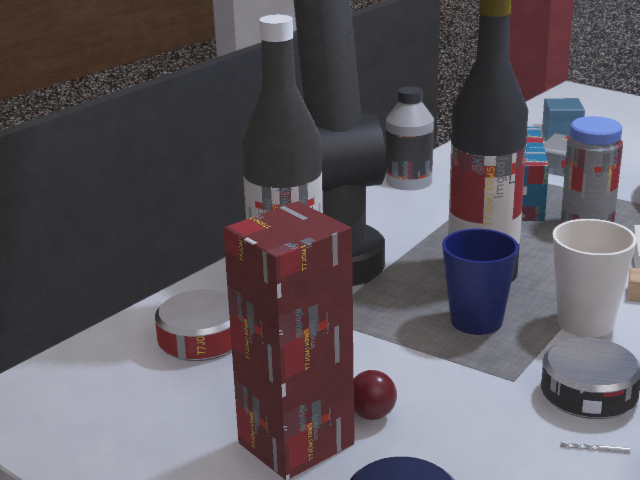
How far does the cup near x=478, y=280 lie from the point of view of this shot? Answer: Roughly 101.8 centimetres from the viewpoint.
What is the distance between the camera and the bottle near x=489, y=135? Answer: Roughly 106.0 centimetres from the viewpoint.
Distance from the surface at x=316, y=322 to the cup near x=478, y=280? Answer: I get 24.8 centimetres.
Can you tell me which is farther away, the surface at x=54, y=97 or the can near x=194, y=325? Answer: The surface at x=54, y=97, I'd say.
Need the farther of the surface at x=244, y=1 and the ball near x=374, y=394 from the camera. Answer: The surface at x=244, y=1 is further away.
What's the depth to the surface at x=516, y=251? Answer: 102.5 centimetres, roughly.
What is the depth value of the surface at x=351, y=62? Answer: 109.7 centimetres, roughly.
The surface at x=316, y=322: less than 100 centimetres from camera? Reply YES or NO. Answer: YES
